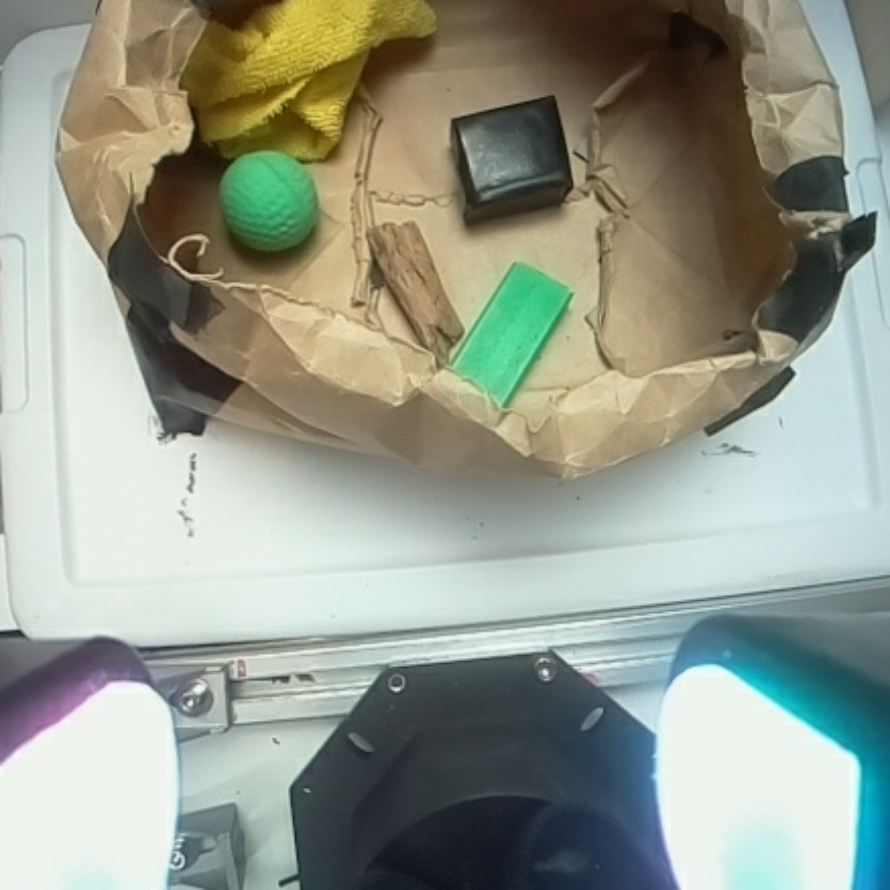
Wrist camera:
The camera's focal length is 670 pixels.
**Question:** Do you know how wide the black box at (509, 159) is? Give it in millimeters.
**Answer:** about 47mm

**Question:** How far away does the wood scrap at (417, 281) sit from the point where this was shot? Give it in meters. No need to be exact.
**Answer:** about 0.28m

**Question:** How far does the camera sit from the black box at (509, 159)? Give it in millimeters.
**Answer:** about 279mm

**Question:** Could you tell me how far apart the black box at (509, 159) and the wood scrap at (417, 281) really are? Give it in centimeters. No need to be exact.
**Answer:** about 6cm

